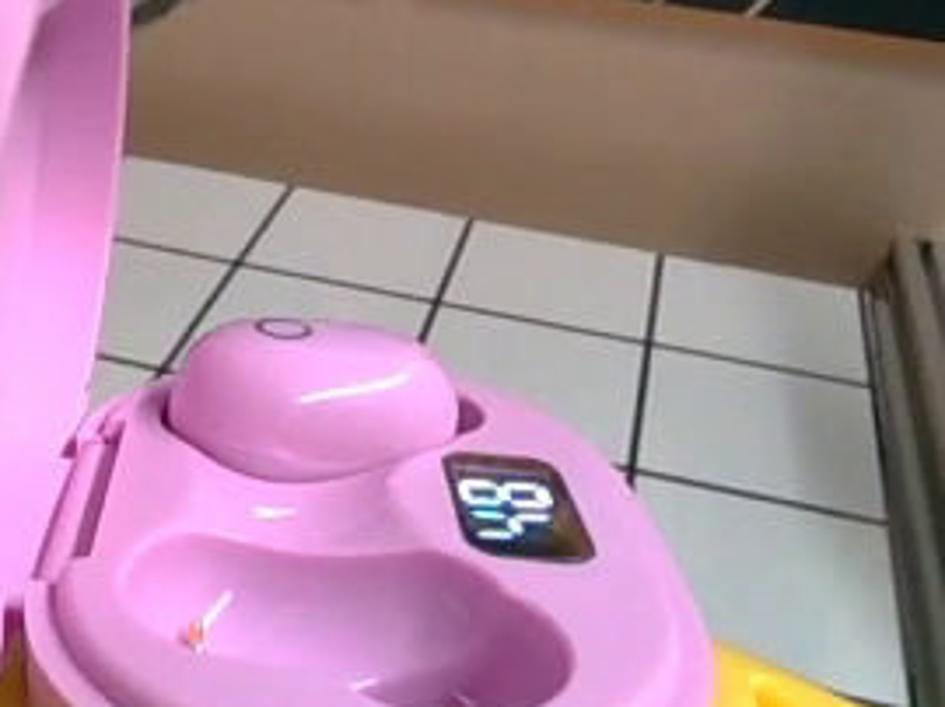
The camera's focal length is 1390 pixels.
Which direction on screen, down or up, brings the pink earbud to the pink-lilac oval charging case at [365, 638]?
down
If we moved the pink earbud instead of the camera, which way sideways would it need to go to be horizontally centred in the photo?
right
